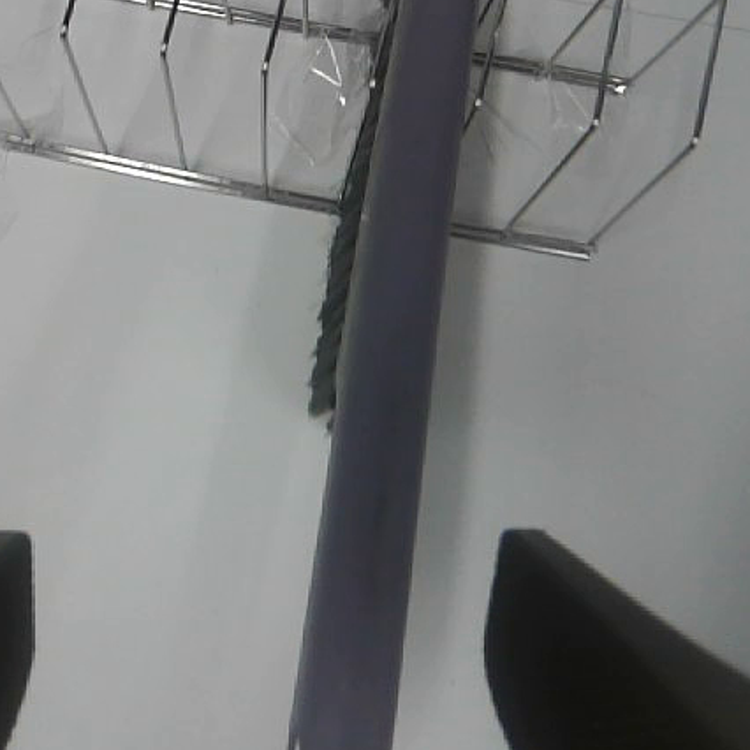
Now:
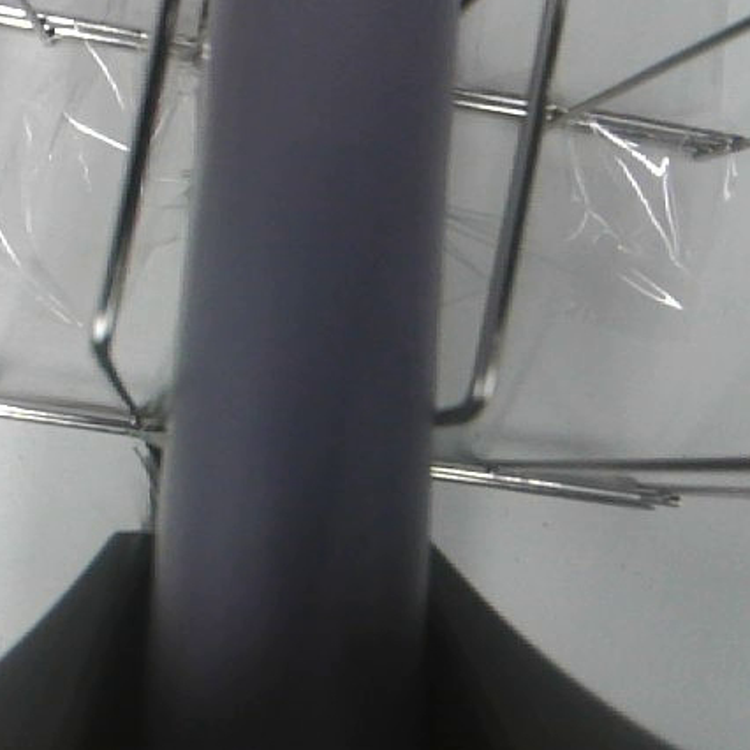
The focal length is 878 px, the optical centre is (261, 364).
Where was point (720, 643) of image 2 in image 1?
[620, 324]
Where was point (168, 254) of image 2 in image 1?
[356, 133]
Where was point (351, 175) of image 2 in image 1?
[449, 46]
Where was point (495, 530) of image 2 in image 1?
[509, 265]
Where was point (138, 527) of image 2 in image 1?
[337, 257]
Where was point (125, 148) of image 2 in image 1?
[338, 83]
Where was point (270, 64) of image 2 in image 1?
[425, 15]
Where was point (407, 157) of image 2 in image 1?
[466, 43]
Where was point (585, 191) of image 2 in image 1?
[558, 108]
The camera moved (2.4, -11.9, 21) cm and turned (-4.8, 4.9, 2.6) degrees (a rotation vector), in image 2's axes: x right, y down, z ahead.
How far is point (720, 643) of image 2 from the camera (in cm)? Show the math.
Same point in image 1: (620, 324)
Lens distortion: small
Without the rotation = (620, 324) rotated by (4.8, -4.9, -2.6) degrees = (534, 238)
Disparity in y = 238 - 643 = -405 px
Pixels from centre = 238 - 364 = -126 px
Depth = (focal length * move down - pixels from centre * move ahead) / disparity = (878 * (-11.9) - (-126) * 21) / (-405) = (-10448.2 - (-2646)) / (-405) = -7802.2 / (-405) = 19.3 cm
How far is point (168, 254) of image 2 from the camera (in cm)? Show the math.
Same point in image 1: (356, 133)
Lens distortion: small
Without the rotation = (356, 133) rotated by (4.8, -4.9, -2.6) degrees = (270, 51)
Disparity in y = 51 - 254 = -203 px
Pixels from centre = 51 - 364 = -313 px
Depth = (focal length * move down - pixels from centre * move ahead) / disparity = (878 * (-11.9) - (-313) * 21) / (-203) = (-10448.2 - (-6573)) / (-203) = -3875.2 / (-203) = 19.1 cm
